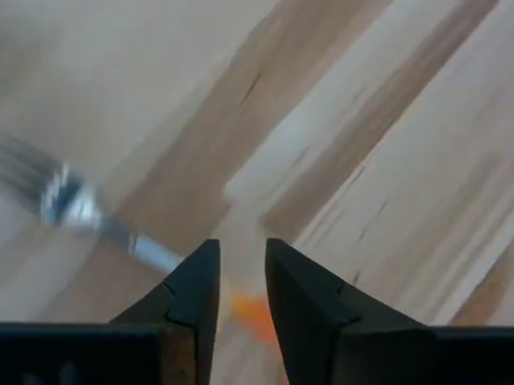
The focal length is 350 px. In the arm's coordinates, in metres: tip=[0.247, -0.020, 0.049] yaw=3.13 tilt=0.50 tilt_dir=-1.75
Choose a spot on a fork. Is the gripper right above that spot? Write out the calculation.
Fork: at (35, 178)
Going straight down, the gripper lands at: (226, 252)
Offset right in the picture ~ -0.088 m
Offset up in the picture ~ 0.034 m
Picture right, in the arm's axes = (cos(yaw), sin(yaw)) = (cos(3.13), sin(3.13)) = (-1.000, 0.012)
Picture up, in the arm's axes = (-sin(yaw), cos(yaw)) = (-0.012, -1.000)
Move = offset right * picture right + offset up * picture up = -0.088 * (-1.000, 0.012) + 0.034 * (-0.012, -1.000) = (0.088, -0.035) m
Target = tip + move = (0.247, -0.020) + (0.088, -0.035) = (0.335, -0.055) m
Length of the move = sqrt(0.088**2 + (-0.035)**2) = 0.095 m
Lined up (within 0.02 m)? 0.095 >= 0.02, so no
